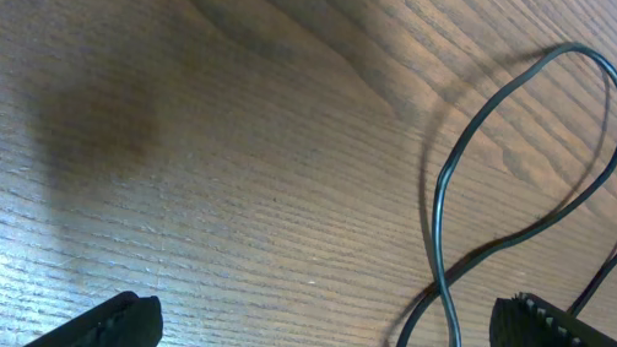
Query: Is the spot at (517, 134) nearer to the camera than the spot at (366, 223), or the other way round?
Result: The spot at (366, 223)
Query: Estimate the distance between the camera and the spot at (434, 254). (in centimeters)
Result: 20.3 cm
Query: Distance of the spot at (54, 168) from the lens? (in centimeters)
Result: 13.2 cm
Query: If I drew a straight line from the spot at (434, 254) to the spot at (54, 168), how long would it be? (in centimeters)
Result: 16.9 cm
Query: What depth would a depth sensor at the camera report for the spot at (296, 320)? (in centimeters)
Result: 17.6 cm
